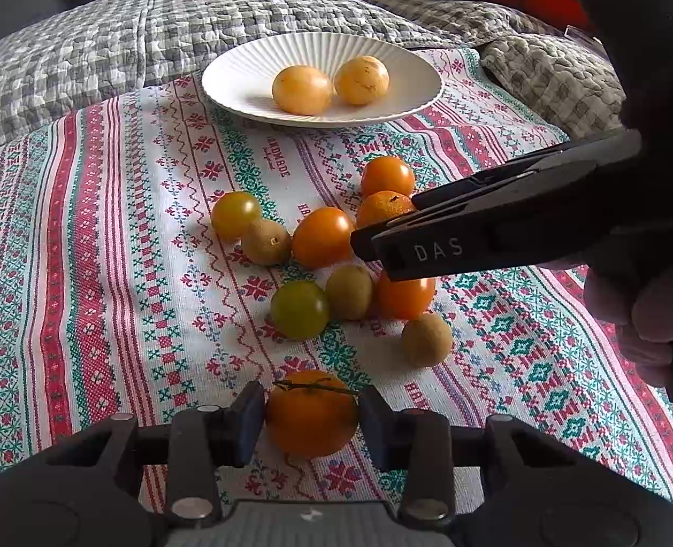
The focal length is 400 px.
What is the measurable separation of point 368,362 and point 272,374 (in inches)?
1.91

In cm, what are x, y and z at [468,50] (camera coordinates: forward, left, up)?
(42.1, -16.7, 27.8)

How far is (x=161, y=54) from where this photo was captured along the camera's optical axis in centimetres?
36.2

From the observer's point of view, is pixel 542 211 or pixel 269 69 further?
pixel 269 69

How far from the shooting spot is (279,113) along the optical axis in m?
0.308

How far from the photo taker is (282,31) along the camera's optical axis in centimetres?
40.0

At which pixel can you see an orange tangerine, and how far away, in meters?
(311,413), 0.130 meters

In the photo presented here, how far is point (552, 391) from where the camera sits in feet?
0.602

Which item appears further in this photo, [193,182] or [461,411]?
[193,182]

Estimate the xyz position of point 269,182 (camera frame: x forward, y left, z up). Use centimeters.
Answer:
(28.0, 4.7, 6.6)

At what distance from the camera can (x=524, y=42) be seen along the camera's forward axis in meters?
0.410

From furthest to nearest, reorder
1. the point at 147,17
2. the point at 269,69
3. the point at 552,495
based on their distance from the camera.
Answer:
the point at 147,17
the point at 269,69
the point at 552,495

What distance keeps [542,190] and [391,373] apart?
122mm

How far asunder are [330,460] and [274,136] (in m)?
0.233

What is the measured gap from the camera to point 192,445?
0.079 meters

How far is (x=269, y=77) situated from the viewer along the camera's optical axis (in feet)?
1.171

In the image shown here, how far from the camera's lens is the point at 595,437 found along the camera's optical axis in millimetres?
164

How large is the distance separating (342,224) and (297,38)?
28.8 centimetres
